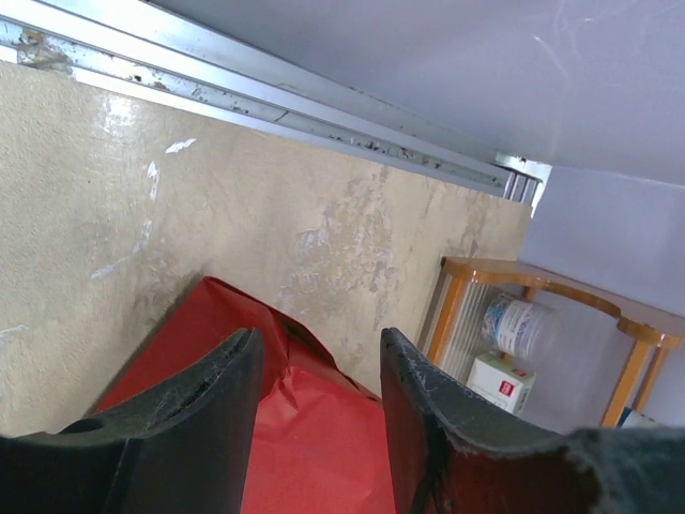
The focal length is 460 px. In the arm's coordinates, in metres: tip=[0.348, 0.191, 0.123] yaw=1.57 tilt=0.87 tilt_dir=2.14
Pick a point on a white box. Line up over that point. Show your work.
White box: at (499, 382)
Where the gripper would land: (163, 244)
Error right in the picture ≈ 0.285 m
Error up in the picture ≈ -0.211 m
Picture right, in the arm's axes = (cos(yaw), sin(yaw)) = (cos(1.57), sin(1.57)) = (0.001, 1.000)
Picture up, in the arm's axes = (-sin(yaw), cos(yaw)) = (-1.000, 0.001)
Move = error right * picture right + error up * picture up = 0.285 * (0.001, 1.000) + (-0.211) * (-1.000, 0.001) = (0.211, 0.285) m
Goal = tip + move = (0.348, 0.191) + (0.211, 0.285) = (0.559, 0.476) m
Distance to move = sqrt(0.211^2 + 0.285^2) = 0.355 m
Lined up to begin with (within 0.02 m)? 0.355 >= 0.02, so no
